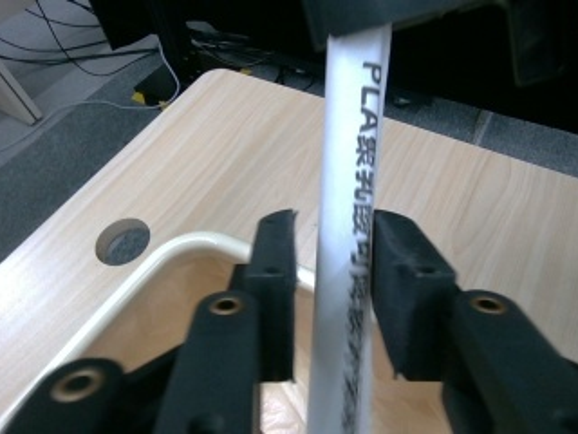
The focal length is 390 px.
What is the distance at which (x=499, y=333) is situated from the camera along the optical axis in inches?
2.41

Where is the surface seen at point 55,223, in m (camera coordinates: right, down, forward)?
(-0.222, 0.006, 0.380)

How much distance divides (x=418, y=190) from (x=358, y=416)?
28.9 centimetres

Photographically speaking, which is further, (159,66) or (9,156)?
(159,66)

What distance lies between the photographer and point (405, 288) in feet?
0.255

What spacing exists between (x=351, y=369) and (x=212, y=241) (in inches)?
3.72

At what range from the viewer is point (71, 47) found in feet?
5.847

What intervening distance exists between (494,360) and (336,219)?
0.046 meters

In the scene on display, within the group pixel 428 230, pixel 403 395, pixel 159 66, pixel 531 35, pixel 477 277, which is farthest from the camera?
pixel 159 66

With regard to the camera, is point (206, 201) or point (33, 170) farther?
point (33, 170)

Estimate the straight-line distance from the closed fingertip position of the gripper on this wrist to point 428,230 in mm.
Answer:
247

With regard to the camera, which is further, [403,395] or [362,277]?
[403,395]

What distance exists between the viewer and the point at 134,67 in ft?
5.424

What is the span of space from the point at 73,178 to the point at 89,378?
1.450 m

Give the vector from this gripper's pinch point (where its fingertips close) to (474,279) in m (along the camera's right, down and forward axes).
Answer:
(0.134, 0.042, 0.194)

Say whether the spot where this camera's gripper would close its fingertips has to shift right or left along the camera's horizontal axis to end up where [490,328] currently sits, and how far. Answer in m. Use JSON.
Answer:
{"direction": "right", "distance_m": 0.019}

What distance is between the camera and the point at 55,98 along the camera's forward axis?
1.586 meters

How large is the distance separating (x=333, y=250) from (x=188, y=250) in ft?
0.319

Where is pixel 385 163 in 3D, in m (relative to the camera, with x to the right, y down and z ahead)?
(0.095, -0.052, 0.381)

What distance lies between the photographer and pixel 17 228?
1.226m

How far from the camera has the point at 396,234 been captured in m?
0.091

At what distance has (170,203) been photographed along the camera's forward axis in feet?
1.248

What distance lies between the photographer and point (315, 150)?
40.0 cm

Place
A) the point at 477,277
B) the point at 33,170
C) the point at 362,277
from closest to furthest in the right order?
the point at 362,277
the point at 477,277
the point at 33,170

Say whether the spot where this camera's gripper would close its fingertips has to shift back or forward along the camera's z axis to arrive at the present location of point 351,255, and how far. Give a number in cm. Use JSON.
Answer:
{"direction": "back", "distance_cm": 2.0}

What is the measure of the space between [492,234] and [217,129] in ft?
0.964

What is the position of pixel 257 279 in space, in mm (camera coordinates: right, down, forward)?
(-6, 12, 78)
